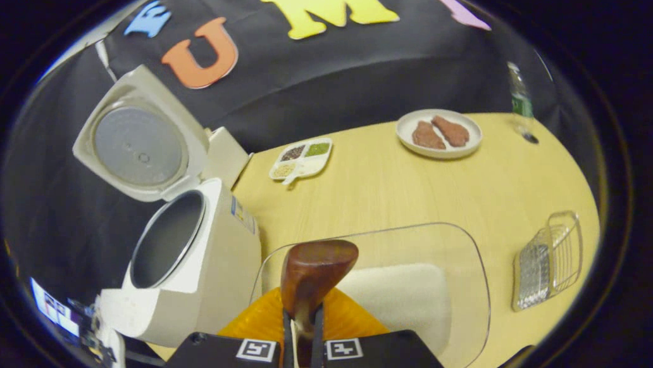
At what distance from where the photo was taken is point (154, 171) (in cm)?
26.3

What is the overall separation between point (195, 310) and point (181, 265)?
0.215ft

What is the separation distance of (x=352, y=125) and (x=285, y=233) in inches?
18.58

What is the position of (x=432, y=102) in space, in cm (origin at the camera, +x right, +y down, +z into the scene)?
(35.4, -31.0, 55.4)

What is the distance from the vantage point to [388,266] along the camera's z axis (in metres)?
0.24

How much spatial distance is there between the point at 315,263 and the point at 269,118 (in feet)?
2.25

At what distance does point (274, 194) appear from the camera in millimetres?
465

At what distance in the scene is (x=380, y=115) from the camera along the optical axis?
2.035 ft

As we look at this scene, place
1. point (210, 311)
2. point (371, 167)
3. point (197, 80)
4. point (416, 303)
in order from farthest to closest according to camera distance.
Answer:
point (197, 80) > point (371, 167) > point (416, 303) > point (210, 311)

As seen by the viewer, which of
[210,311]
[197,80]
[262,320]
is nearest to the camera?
[262,320]

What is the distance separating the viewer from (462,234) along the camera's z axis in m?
0.23

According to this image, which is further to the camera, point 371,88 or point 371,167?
point 371,88

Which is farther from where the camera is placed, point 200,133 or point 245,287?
point 200,133

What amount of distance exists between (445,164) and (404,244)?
20.4 cm

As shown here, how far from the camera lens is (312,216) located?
0.36 metres

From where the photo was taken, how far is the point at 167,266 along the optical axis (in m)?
0.15

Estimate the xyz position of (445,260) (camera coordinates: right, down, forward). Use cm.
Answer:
(15.8, 10.5, 21.4)

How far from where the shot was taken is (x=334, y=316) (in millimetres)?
88

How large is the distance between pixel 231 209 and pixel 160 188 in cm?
18.9

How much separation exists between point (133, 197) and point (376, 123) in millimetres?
707

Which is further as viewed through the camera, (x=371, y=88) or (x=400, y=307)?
(x=371, y=88)

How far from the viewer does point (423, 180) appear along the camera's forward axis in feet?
1.11

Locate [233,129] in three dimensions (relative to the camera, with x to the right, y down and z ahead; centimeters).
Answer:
(-34.2, -24.4, 69.5)
